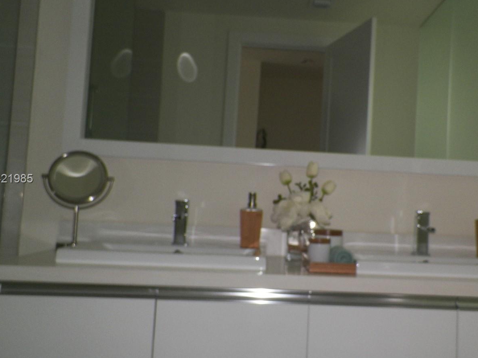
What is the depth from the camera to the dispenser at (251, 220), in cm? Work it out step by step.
Opposite edges: (251, 192), (251, 249)
True size across the view ≈ 19.9 cm
Size in the image = 249 − 192 = 57 px
Focal length ≈ 460 px
Distance = focal length × true size ÷ size in the image = 460 × 19.9 ÷ 57 = 160.6 cm
